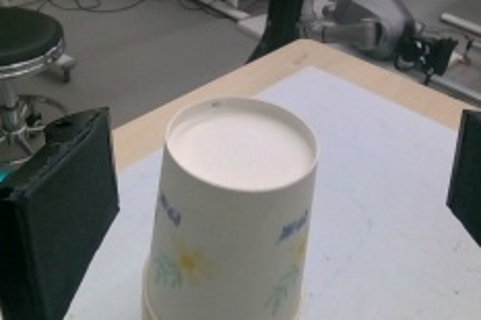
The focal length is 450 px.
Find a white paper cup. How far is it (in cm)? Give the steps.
Position in the image: (223, 271)
Edge pixels: (155, 216), (307, 234)
Size in pixels = √((307 - 155)² + (234 - 216)²) = 153 px
Real size ≈ 5.6 cm
Depth = focal length · real size / size in pixels = 450 · 5.6 / 153 = 16.5 cm
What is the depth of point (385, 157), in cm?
46.7
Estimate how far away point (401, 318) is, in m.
0.32
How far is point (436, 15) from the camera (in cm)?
269.2
